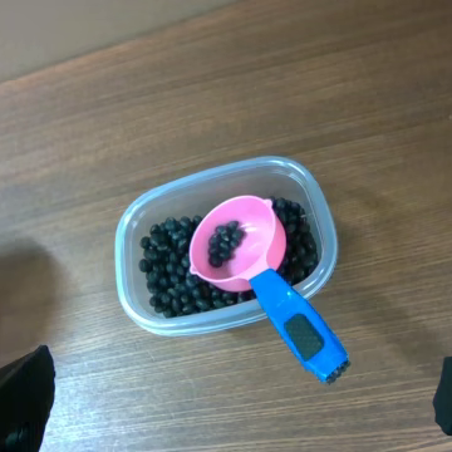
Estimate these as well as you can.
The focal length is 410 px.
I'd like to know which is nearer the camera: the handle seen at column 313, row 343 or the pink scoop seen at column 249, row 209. the handle
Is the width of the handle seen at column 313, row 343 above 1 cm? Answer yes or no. yes
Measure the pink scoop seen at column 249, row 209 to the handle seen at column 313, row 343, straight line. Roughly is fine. 13 cm
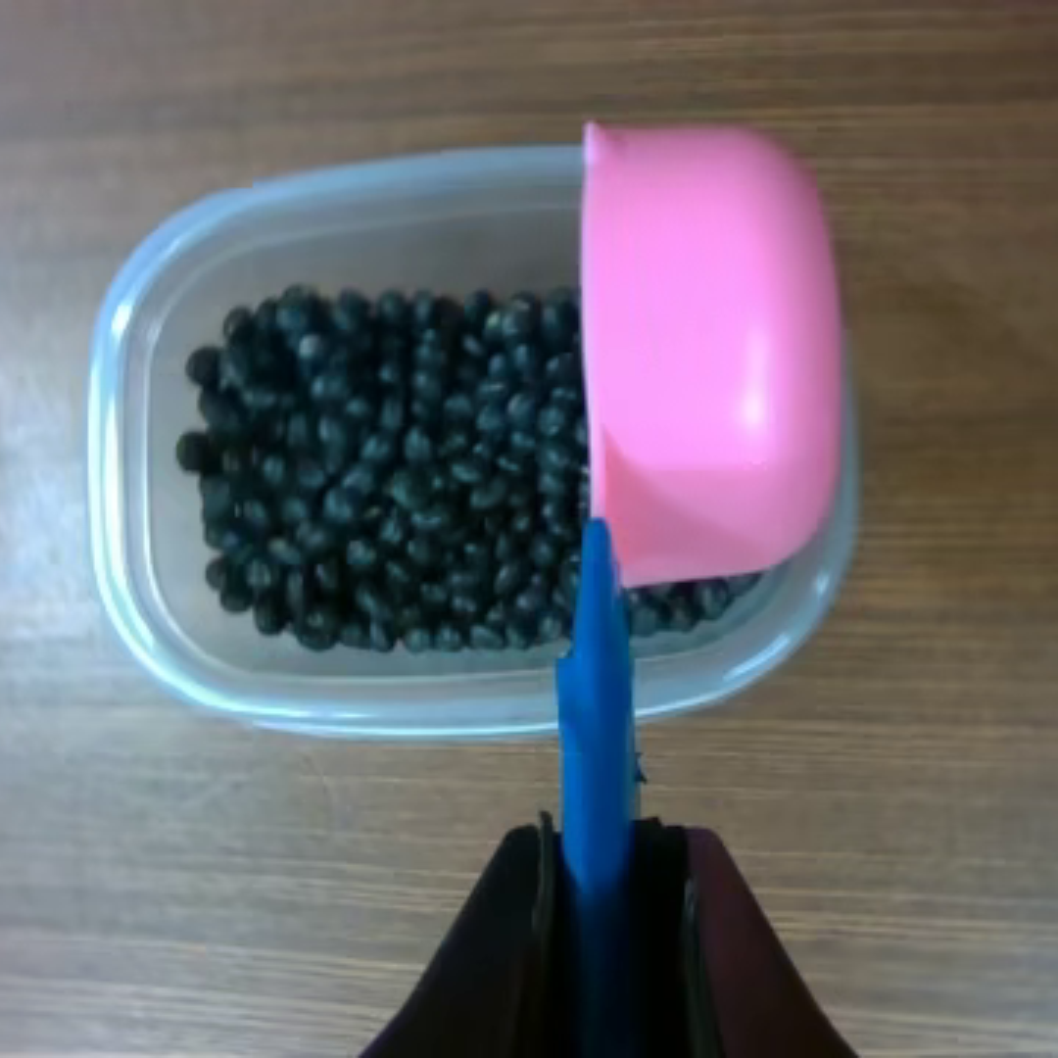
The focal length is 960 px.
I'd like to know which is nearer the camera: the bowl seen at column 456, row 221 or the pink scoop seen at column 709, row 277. the pink scoop
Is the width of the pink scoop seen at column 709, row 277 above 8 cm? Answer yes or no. no
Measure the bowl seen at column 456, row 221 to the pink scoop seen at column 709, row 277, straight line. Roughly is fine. 10 cm
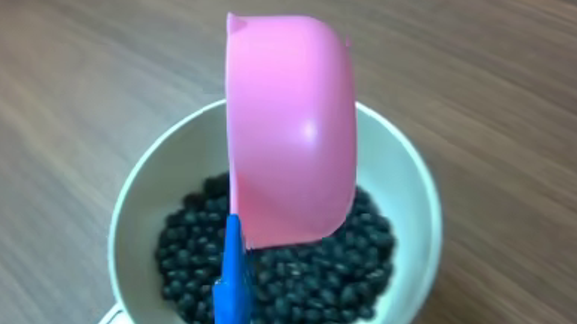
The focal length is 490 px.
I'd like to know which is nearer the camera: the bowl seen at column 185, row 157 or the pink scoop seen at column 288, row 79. the pink scoop
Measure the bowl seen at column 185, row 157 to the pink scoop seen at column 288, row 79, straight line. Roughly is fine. 17 cm
